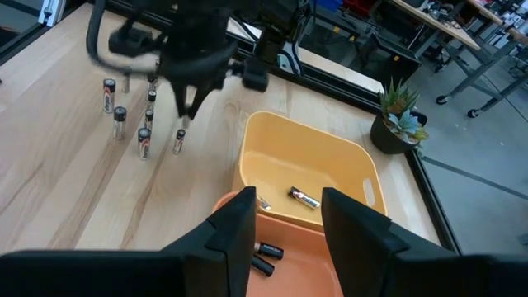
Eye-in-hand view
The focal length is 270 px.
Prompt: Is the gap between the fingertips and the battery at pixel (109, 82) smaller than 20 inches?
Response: Yes

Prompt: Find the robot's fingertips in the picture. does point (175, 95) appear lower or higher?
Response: Higher

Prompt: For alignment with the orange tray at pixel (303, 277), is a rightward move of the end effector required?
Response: Yes

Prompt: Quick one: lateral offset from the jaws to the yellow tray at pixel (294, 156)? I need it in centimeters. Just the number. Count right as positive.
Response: +3

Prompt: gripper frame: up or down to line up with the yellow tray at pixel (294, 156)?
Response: down

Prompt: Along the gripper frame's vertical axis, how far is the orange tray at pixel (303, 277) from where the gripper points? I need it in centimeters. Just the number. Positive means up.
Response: -20

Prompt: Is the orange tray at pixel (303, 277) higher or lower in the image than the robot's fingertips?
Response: Lower

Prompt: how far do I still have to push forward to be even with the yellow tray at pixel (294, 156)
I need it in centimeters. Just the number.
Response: 30

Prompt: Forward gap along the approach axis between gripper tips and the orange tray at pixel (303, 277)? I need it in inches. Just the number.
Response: 6

